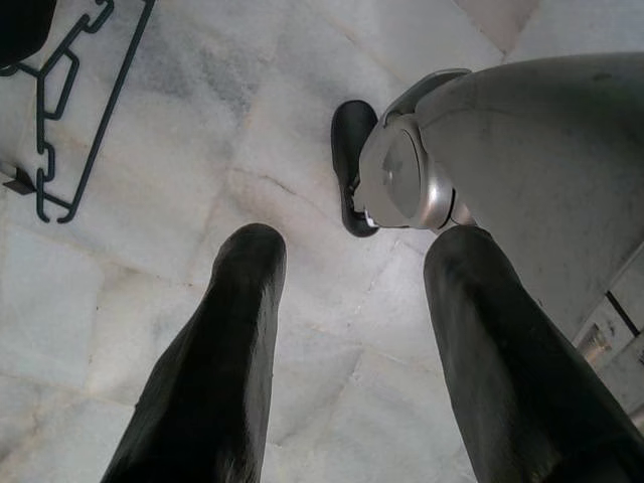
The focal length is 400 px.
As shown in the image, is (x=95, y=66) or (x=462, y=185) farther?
(x=95, y=66)

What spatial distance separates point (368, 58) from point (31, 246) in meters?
0.546

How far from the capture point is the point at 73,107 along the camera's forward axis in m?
0.531

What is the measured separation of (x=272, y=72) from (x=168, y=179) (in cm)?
20.5

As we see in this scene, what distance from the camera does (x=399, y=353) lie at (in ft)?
2.210

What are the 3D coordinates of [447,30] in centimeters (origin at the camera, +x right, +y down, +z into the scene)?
(16.1, -28.1, 53.0)

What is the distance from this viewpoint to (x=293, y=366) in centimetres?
66.3

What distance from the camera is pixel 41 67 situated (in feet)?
1.688

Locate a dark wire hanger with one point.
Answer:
(41, 111)

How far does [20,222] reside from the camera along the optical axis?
0.570 metres

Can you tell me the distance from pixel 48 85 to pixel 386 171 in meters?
0.483

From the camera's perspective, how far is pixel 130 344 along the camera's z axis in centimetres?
64.1

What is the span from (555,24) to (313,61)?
12.73 inches

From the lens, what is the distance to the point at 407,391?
699 mm

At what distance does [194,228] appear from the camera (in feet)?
1.944

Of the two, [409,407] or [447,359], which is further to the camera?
[409,407]

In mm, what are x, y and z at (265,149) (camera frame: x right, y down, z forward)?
(-83, -133, 566)
